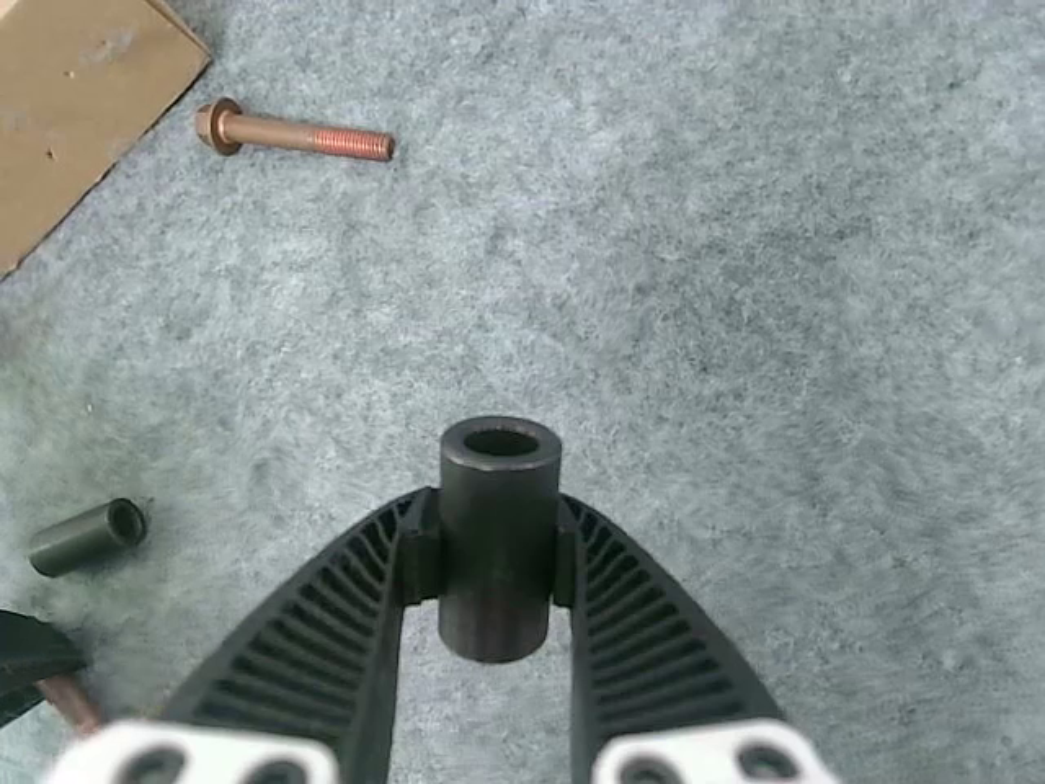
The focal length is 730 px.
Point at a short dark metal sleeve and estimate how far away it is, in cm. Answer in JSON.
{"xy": [498, 494], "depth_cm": 11.4}
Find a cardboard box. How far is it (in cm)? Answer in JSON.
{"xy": [92, 69], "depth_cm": 26.0}
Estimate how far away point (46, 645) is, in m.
0.240
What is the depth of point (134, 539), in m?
0.258
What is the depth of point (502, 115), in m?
0.258
